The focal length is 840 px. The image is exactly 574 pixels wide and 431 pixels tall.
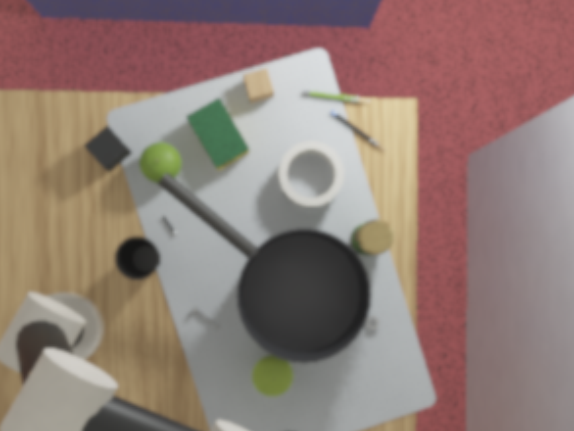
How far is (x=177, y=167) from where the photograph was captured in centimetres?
132.3

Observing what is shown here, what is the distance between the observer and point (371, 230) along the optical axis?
1233mm

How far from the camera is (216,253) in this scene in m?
1.359

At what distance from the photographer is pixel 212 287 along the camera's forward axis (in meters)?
1.356

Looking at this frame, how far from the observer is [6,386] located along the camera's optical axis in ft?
4.401

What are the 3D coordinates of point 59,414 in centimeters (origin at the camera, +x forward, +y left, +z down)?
(87.1, 23.3, 20.4)

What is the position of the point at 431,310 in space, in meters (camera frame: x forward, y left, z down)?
(2.106, -0.367, 0.240)

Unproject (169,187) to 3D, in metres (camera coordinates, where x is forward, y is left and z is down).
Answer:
(1.222, 0.166, -0.039)

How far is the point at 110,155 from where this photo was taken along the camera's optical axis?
1318mm

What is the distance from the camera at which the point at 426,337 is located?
2101mm

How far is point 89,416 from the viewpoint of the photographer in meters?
0.889

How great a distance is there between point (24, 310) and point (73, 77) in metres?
1.077

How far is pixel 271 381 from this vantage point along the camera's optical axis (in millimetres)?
1289
